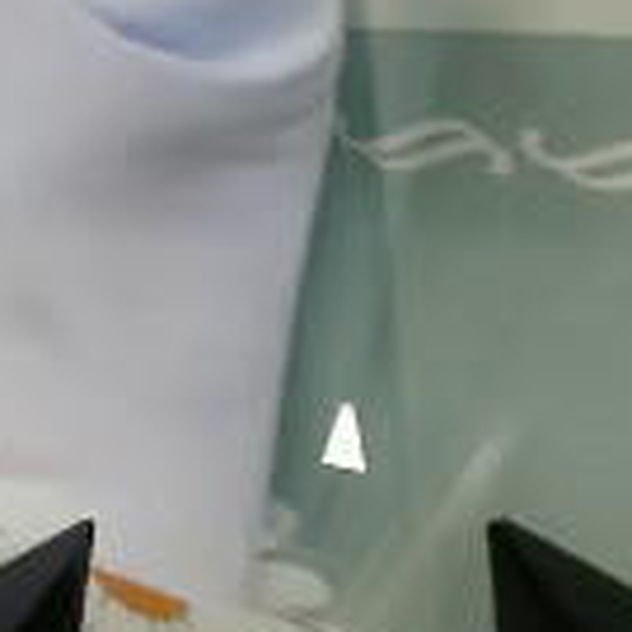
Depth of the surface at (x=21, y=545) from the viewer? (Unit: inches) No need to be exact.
Estimated at 12 in.
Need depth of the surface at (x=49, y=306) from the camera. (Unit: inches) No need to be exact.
It's roughly 10 in from the lens.
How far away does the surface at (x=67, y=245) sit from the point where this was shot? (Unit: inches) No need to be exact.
9 in from the camera.
